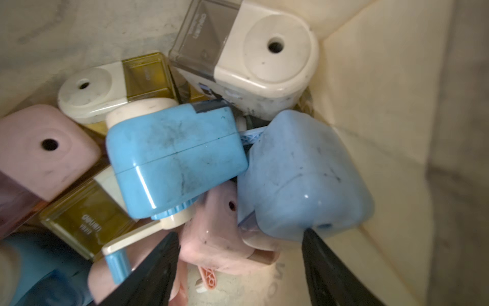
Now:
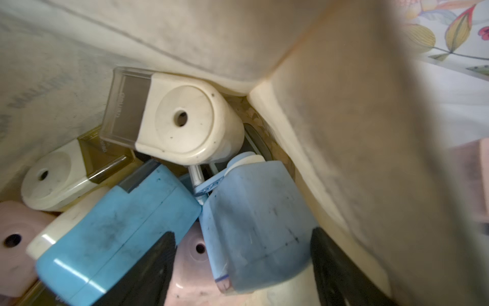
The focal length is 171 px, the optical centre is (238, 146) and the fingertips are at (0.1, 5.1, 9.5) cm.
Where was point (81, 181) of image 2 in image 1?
[120, 101]
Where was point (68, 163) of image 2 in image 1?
[109, 81]
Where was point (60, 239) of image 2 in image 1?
[135, 117]
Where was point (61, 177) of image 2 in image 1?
[101, 91]
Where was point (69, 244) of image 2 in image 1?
[139, 125]
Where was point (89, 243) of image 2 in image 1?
[153, 133]
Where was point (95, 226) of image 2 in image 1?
[163, 123]
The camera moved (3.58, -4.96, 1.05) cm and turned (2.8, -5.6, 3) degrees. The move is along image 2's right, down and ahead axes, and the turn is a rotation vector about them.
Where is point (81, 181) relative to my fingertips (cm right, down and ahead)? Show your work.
In image 1: (120, 101)
Lens distortion: small, but non-square pixels can throw off triangulation
Estimated depth ≈ 13.7 cm
Right of the camera ≈ -12.6 cm
Down from the camera ≈ 2.6 cm
From the fingertips = (right, down, depth) − fingertips = (-12.6, 2.6, 13.7) − (0.1, 5.1, 9.5) = (-12.7, -2.5, 4.2) cm
If I closed now, would that point be between the fingertips? no
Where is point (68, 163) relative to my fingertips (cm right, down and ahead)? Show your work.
In image 1: (109, 81)
Lens distortion: small, but non-square pixels can throw off triangulation
Estimated depth ≈ 13.9 cm
Right of the camera = (x − centre x) × depth / focal length = (68 − 238) × 13.9 / 171 = -13.8 cm
Down from the camera = (y − centre y) × depth / focal length = (163 − 146) × 13.9 / 171 = 1.4 cm
From the fingertips = (right, down, depth) − fingertips = (-13.8, 1.4, 13.9) − (0.1, 5.1, 9.5) = (-13.9, -3.7, 4.4) cm
If I closed now, would that point be between the fingertips? no
